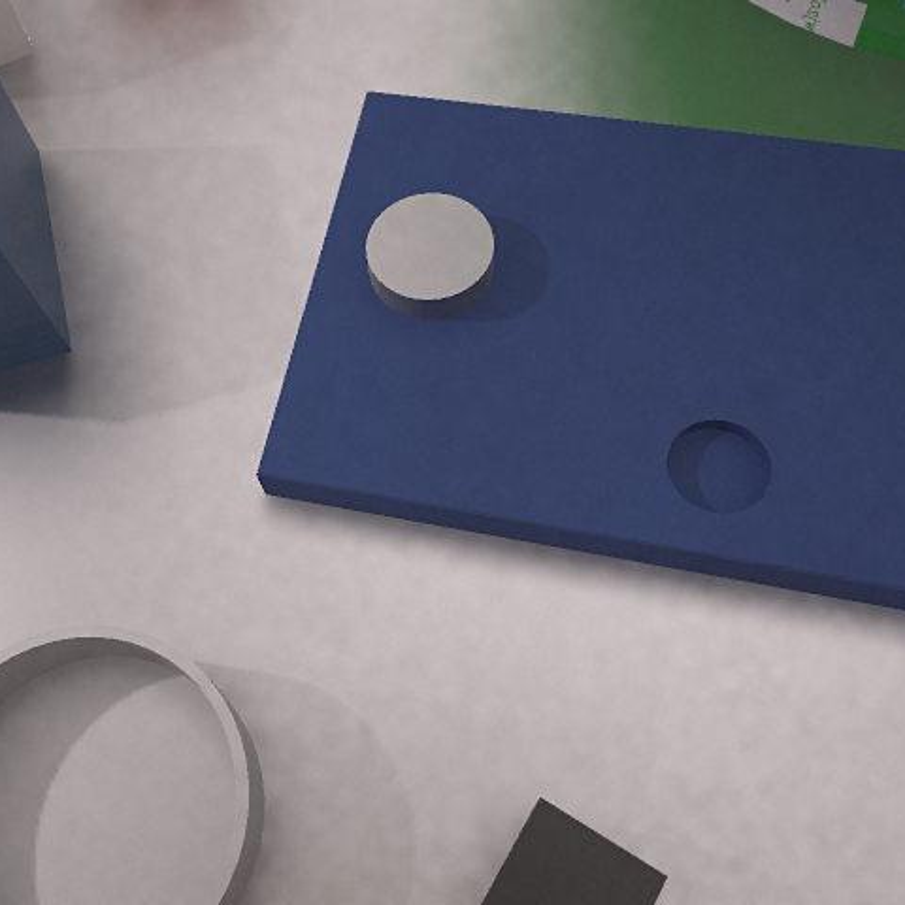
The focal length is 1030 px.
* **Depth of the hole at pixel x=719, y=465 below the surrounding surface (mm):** 4 mm
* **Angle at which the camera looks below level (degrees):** 66°
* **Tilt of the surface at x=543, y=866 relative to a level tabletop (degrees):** 0°
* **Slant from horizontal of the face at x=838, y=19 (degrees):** 78°
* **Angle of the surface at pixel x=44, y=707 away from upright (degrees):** 90°
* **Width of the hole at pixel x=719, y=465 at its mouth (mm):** 20 mm
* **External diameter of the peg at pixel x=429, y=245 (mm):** 27 mm
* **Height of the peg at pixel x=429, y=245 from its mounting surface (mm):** 8 mm
